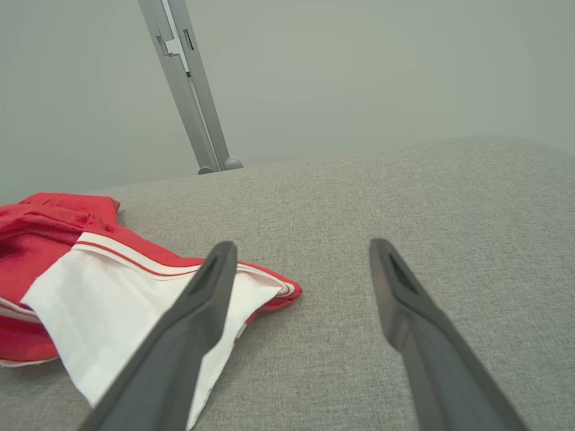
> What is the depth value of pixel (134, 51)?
Roughly 623 mm.
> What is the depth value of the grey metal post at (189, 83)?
Roughly 663 mm.
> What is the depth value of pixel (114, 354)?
Roughly 193 mm.
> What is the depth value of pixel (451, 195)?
Roughly 309 mm.
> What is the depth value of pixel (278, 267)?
Roughly 261 mm.
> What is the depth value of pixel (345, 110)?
Roughly 687 mm.
